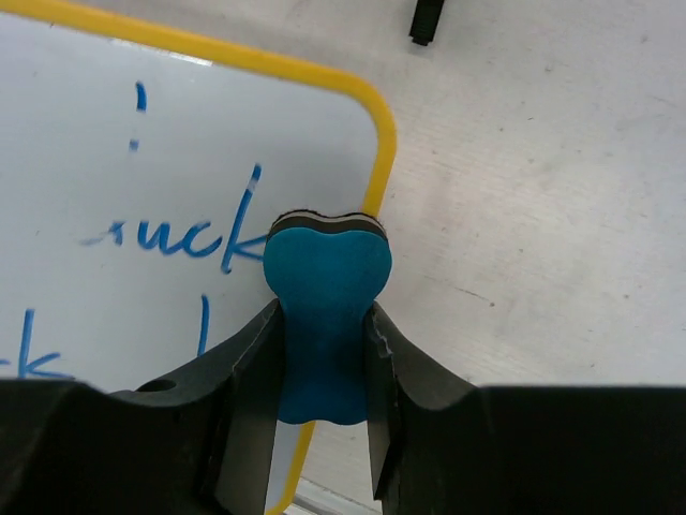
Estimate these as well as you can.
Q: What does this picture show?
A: It shows your black gripper holding a blue eraser over the edge of a yellow-framed whiteboard with blue marker writing.
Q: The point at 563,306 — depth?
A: 23.9 cm
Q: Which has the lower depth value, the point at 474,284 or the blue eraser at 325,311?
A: the blue eraser at 325,311
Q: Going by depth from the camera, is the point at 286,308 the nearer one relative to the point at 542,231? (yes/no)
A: yes
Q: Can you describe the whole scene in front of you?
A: A whiteboard with a yellow rim and blue handwriting lies on the left, on a pale, scuffed surface. Your black gripper fingers hold a blue eraser with a dark end near the board's right edge. Part of a black object is visible at the top.
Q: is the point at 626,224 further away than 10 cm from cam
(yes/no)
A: yes
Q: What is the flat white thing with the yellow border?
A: It is a whiteboard with blue handwriting on it.
